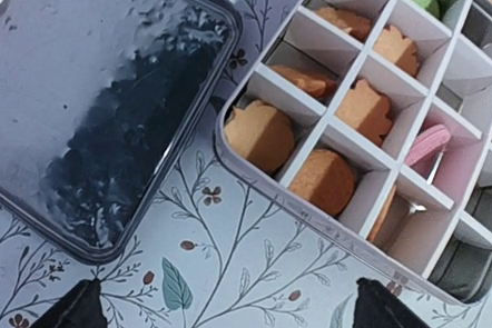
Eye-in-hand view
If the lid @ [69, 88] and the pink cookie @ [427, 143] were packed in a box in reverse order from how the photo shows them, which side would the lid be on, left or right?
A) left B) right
B) right
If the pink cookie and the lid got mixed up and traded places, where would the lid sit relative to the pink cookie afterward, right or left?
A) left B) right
B) right
